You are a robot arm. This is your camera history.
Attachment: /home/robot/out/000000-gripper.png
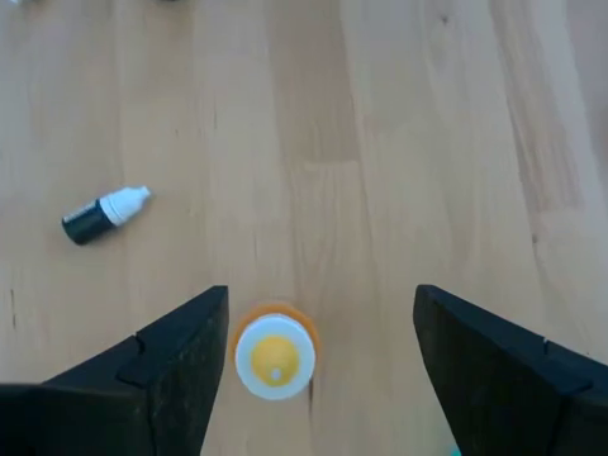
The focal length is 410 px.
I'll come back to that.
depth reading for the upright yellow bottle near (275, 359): 127 mm.
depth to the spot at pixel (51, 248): 223 mm.
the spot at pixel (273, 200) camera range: 238 mm.
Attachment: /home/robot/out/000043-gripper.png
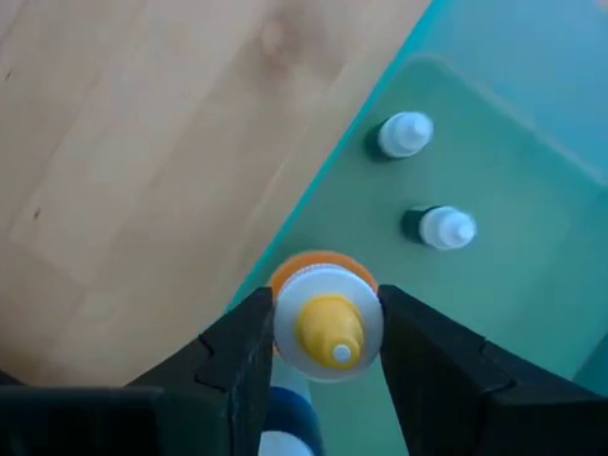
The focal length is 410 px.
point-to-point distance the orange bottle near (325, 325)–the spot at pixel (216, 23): 160 mm.
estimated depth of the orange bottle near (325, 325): 87 mm.
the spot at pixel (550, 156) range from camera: 213 mm.
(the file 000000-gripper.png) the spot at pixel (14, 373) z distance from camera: 210 mm.
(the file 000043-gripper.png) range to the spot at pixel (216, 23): 188 mm.
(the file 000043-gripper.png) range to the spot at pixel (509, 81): 209 mm.
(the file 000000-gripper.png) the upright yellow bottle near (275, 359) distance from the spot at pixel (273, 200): 125 mm.
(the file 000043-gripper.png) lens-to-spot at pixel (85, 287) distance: 184 mm.
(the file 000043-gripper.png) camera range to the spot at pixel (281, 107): 194 mm.
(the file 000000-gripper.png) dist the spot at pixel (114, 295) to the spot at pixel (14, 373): 68 mm.
